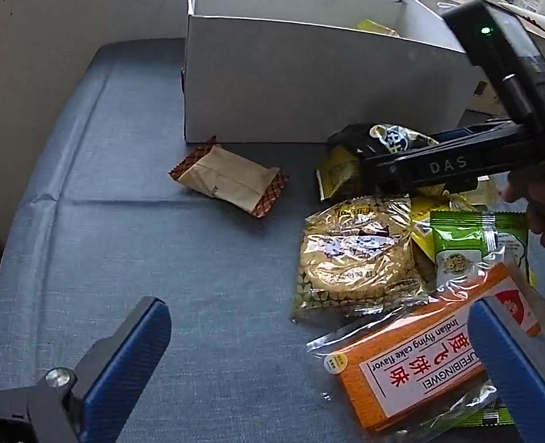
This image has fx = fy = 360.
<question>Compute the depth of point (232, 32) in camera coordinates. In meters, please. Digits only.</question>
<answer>0.243</answer>
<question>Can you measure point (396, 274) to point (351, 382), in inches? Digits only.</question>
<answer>2.9</answer>
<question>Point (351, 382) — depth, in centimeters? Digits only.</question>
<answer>18.8</answer>
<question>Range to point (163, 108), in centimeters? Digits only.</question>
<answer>35.0</answer>
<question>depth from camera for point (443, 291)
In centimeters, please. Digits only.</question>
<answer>20.6</answer>
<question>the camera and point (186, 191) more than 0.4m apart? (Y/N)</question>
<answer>N</answer>
